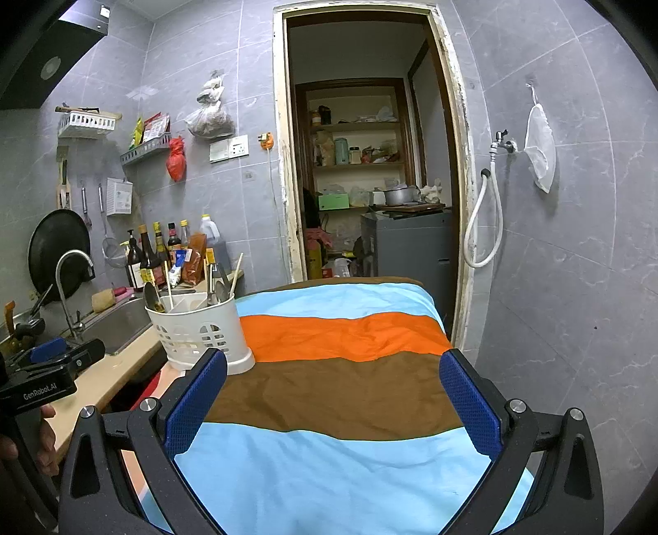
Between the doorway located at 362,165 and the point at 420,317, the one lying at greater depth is the doorway located at 362,165.
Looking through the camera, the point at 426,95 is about 55 inches away.
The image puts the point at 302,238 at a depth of 40 inches.
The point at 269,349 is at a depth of 18 inches.
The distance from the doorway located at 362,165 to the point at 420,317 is 73 inches.
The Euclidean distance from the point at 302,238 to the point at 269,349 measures 26 inches.
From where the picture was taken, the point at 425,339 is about 17 inches away.
